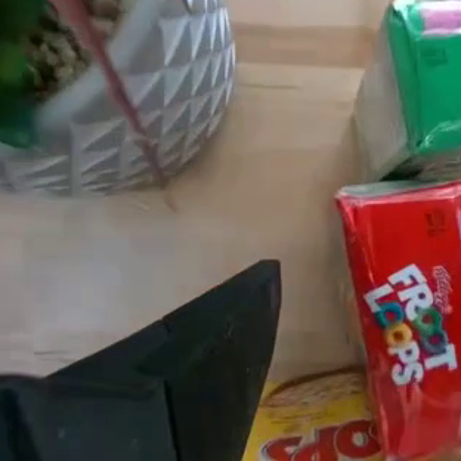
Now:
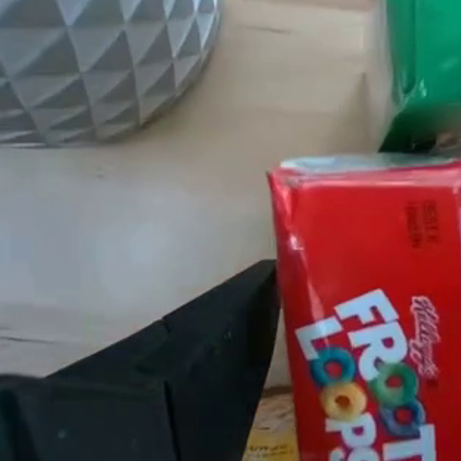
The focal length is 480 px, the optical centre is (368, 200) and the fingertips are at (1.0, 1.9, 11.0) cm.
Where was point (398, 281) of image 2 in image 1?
[424, 258]
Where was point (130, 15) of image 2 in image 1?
[169, 100]
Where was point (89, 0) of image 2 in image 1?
[145, 95]
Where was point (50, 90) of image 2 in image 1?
[98, 159]
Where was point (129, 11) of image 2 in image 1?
[168, 97]
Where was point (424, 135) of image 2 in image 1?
[420, 166]
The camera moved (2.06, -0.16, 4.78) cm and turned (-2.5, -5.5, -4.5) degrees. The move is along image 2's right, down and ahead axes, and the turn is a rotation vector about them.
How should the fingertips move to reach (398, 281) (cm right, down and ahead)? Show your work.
Match in image 1: (424, 258)
Lens distortion: small
Corrected for the turn = (424, 258) rotated by (2.5, 5.5, 4.5) degrees = (467, 244)
Parallax in x = 467 − 398 = 69 px
Pixels from centre = 467 − 368 = 99 px
Depth = (focal length × move right − pixels from centre × move ahead) ÷ parallax = (480 × 2.06 − 99 × 4.78) ÷ 69 = (988.8 − 473.22) ÷ 69 = 515.58 ÷ 69 = 7.5 cm
Right of the camera = (x − centre x) × depth ÷ focal length = (398 − 368) × 7.5 ÷ 480 = 0.5 cm
Down from the camera = (y − centre y) × depth ÷ focal length = (281 − 200) × 7.5 ÷ 480 = 1.3 cm
From the fingertips = (right, down, depth) − fingertips = (0.5, 1.3, 7.5) − (1.0, 1.9, 11.0) = (-0.5, -0.6, -3.5) cm
Would the fingertips close on that exact spot? maybe
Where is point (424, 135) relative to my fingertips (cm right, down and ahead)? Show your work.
Match in image 1: (420, 166)
Lens distortion: small
Corrected for the turn = (420, 166) rotated by (2.5, 5.5, 4.5) degrees = (471, 150)
Parallax in x = 471 − 424 = 47 px
Pixels from centre = 471 − 368 = 103 px
Depth = (focal length × move right − pixels from centre × move ahead) ÷ parallax = (480 × 2.06 − 103 × 4.78) ÷ 47 = (988.8 − 492.34) ÷ 47 = 496.46 ÷ 47 = 10.6 cm
Right of the camera = (x − centre x) × depth ÷ focal length = (424 − 368) × 10.6 ÷ 480 = 1.2 cm
Down from the camera = (y − centre y) × depth ÷ focal length = (135 − 200) × 10.6 ÷ 480 = -1.4 cm
From the fingertips = (right, down, depth) − fingertips = (1.2, -1.4, 10.6) − (1.0, 1.9, 11.0) = (0.2, -3.3, -0.4) cm
Would the fingertips close on that exact spot? no
